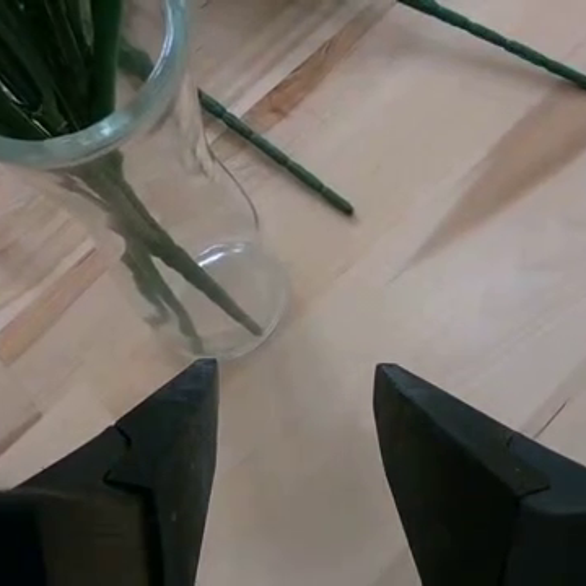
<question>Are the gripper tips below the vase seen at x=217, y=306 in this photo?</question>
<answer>Yes.</answer>
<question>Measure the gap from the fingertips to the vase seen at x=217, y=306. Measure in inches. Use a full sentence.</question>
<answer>From the end effector fingertips to the vase seen at x=217, y=306 it is 4.5 in.</answer>
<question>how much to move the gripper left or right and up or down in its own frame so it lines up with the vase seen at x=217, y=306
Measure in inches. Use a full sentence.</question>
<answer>The in-plane displacement from the gripper axis to the vase seen at x=217, y=306 amounts to 1.0 in left and 0.9 in down.</answer>
